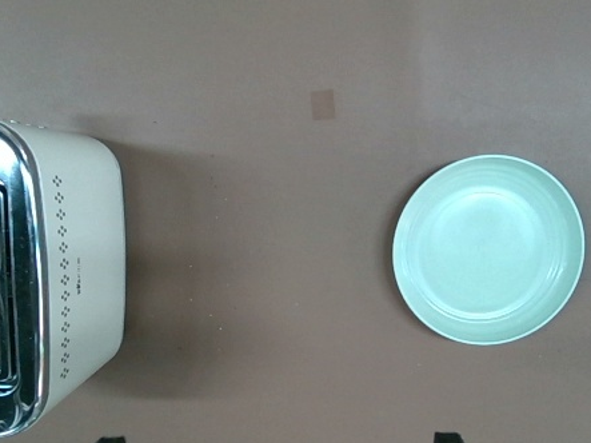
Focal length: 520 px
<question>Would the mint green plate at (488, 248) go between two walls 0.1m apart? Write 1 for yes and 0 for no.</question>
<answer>0</answer>
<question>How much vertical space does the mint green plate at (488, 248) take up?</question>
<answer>0.016m.</answer>
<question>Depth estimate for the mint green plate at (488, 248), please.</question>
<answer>0.550m.</answer>
